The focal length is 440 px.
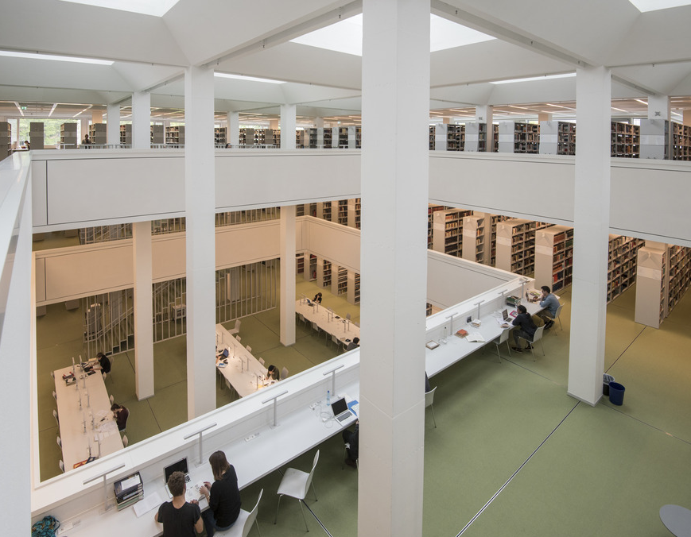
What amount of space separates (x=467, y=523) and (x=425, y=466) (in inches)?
34.3

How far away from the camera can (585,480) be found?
4.93 metres

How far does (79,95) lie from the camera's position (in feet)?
34.1

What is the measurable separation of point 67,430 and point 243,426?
3.70m

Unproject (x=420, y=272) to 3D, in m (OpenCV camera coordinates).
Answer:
(0.56, 0.03, 3.30)

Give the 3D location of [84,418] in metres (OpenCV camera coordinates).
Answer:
(-4.12, 2.37, 6.90)

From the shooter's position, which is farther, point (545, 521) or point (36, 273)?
point (36, 273)

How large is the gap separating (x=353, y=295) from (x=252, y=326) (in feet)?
11.5

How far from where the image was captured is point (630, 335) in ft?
28.5

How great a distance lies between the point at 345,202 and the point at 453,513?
13173 millimetres

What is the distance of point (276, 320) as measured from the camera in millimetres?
12579

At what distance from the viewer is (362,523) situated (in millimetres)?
3591

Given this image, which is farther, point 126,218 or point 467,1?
point 126,218

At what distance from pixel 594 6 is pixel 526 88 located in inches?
262

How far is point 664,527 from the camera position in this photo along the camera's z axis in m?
4.31

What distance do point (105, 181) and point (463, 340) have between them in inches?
246

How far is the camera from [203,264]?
619cm

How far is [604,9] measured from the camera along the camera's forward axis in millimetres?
4611

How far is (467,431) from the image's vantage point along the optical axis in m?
5.78

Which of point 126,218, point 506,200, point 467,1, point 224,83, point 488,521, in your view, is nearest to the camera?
point 467,1

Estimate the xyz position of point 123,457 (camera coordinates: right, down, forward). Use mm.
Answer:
(-2176, 1854, 4278)

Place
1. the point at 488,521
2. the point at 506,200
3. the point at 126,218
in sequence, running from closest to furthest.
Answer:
1. the point at 488,521
2. the point at 126,218
3. the point at 506,200

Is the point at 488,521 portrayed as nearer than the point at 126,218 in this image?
Yes
